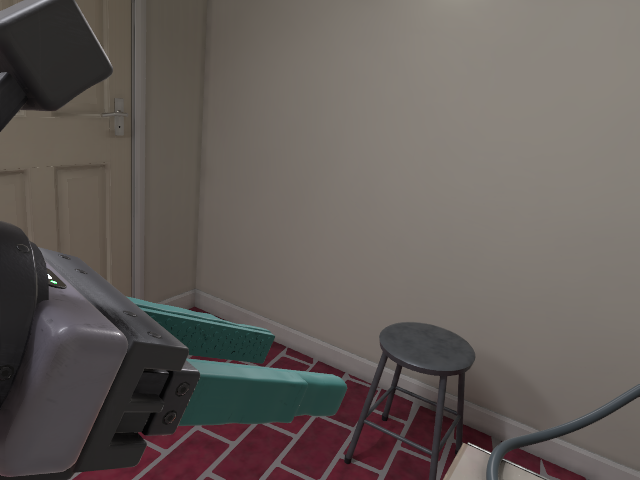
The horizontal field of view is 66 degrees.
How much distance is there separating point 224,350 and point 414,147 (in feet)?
5.694

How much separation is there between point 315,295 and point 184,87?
1.133 m

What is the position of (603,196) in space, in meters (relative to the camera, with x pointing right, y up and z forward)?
(0.902, 0.138, 1.580)

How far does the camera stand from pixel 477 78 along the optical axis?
1715 millimetres

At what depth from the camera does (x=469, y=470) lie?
73.5cm

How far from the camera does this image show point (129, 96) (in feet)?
6.770

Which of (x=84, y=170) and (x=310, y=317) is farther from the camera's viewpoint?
(x=310, y=317)

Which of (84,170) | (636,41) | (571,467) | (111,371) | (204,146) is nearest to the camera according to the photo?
(111,371)

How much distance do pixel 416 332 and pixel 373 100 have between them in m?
0.902

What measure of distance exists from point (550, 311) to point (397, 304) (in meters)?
0.580

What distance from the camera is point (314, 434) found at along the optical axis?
1.823 meters

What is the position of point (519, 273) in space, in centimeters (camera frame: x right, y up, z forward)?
(70.9, -11.9, 176.5)

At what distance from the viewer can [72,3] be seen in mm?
130

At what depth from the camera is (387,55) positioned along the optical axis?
1.871 m

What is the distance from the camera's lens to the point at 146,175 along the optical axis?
7.331ft

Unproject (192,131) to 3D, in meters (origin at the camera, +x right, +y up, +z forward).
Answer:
(-0.616, 0.524, 2.399)

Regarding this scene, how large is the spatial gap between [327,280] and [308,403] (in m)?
2.007

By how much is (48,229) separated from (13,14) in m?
2.037

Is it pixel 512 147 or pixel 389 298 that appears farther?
pixel 389 298

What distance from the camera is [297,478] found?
5.282 feet

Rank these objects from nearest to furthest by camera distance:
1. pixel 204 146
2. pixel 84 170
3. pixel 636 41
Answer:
pixel 636 41, pixel 84 170, pixel 204 146

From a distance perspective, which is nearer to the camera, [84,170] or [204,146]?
[84,170]

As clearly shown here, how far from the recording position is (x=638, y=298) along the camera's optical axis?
1583 millimetres
